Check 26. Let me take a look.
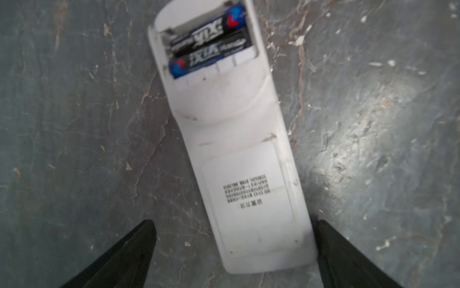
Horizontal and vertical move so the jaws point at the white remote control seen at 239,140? right by 0.004 m; up by 0.050 m
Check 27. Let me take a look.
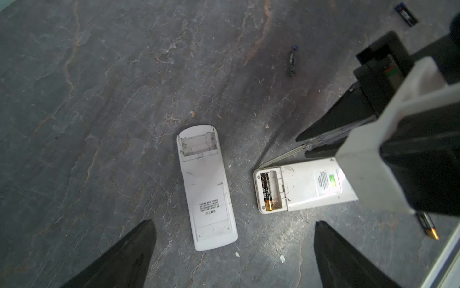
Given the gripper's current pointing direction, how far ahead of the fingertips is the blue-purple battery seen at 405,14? approx. 0.261 m
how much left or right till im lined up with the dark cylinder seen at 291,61 right by 0.094 m
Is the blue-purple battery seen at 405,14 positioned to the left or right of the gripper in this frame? right
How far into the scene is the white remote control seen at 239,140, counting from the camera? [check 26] approx. 0.084 m
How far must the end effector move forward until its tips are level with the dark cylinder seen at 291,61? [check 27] approx. 0.208 m
